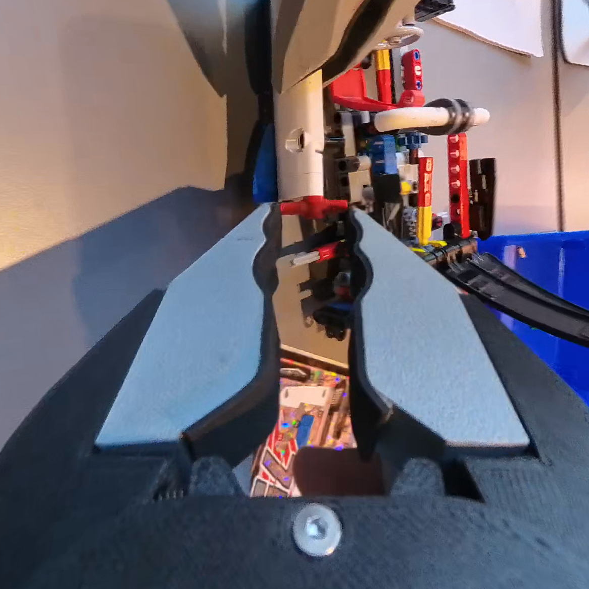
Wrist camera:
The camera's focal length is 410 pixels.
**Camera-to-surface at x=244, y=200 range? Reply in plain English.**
It's 18.3 cm away.

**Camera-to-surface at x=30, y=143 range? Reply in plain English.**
It's 13.0 cm away.

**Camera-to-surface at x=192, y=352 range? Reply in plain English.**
It's 8.2 cm away.

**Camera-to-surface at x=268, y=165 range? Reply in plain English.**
It's 16.0 cm away.

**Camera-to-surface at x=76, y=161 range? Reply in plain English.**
It's 13.9 cm away.

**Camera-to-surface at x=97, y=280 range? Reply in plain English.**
It's 15.1 cm away.

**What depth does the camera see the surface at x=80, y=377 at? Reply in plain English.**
Roughly 7.8 cm.

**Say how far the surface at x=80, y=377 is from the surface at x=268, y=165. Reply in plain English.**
11.0 cm

